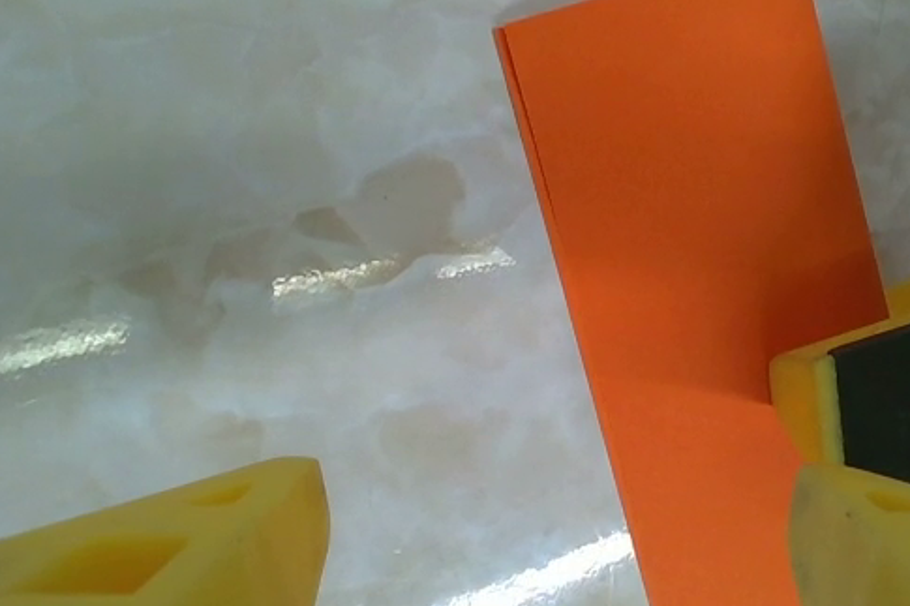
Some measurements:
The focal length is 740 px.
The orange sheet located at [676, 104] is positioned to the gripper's right.
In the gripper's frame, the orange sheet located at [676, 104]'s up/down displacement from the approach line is 2cm up.
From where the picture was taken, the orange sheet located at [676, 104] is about 18cm away.
